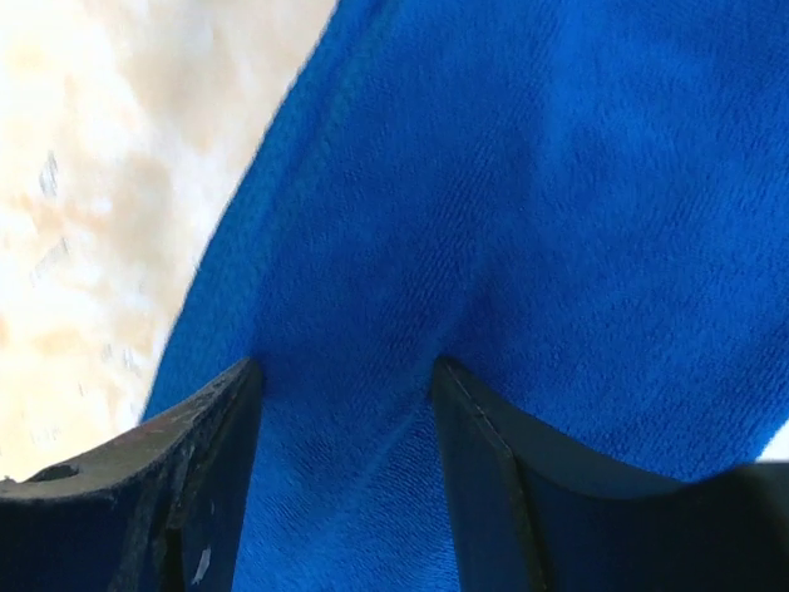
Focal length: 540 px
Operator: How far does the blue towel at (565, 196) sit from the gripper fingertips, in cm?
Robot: 7.1 centimetres
